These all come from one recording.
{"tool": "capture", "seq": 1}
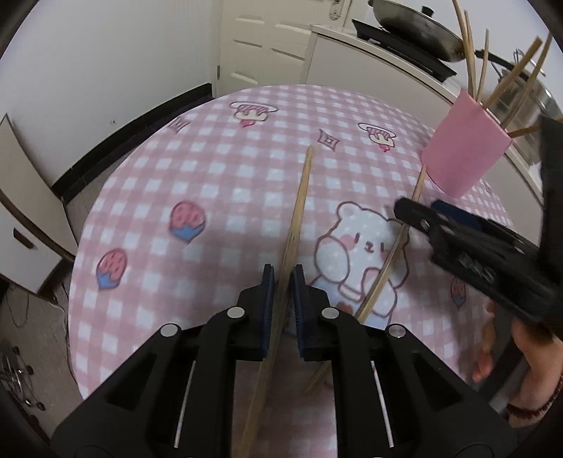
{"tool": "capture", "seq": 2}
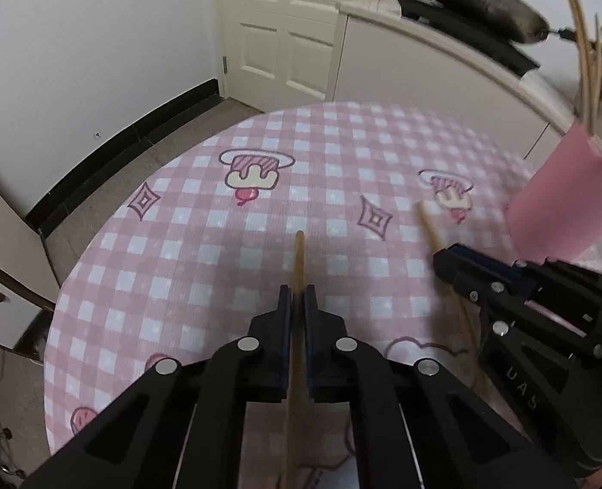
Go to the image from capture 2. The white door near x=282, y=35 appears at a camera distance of 34.9 inches.
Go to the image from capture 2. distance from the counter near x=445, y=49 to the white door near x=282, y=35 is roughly 36.2 inches
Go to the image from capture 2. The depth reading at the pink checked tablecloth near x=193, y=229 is 5.8 inches.
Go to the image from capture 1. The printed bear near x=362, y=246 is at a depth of 5.8 inches.
